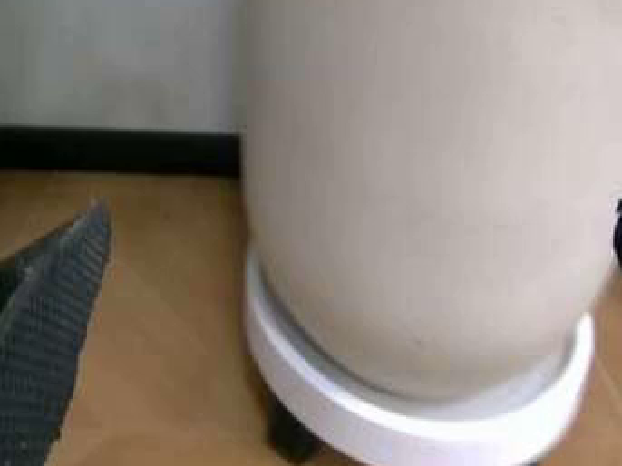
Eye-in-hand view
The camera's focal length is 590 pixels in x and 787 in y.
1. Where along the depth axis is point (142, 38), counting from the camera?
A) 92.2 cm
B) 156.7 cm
A) 92.2 cm
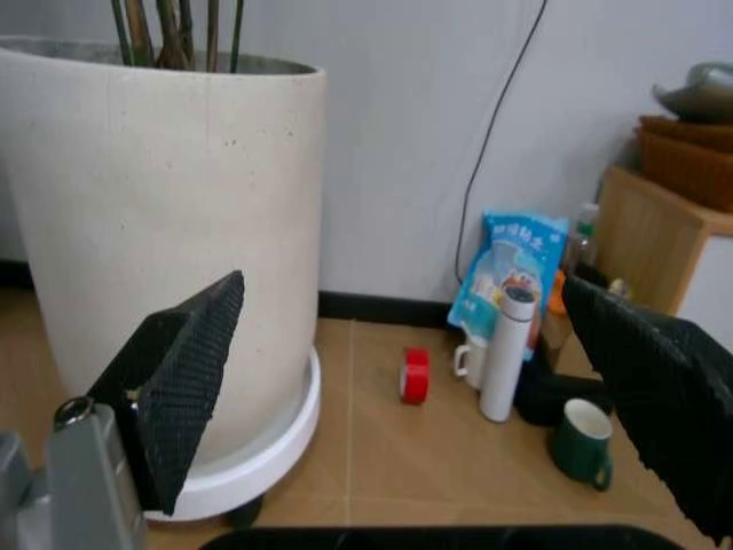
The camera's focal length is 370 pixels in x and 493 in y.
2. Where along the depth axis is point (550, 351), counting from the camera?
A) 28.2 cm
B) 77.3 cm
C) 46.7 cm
B) 77.3 cm
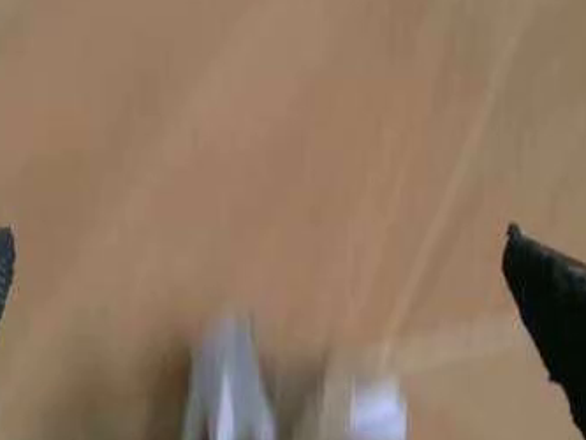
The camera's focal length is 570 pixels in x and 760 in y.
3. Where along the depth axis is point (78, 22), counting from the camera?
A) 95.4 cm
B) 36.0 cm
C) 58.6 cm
B) 36.0 cm
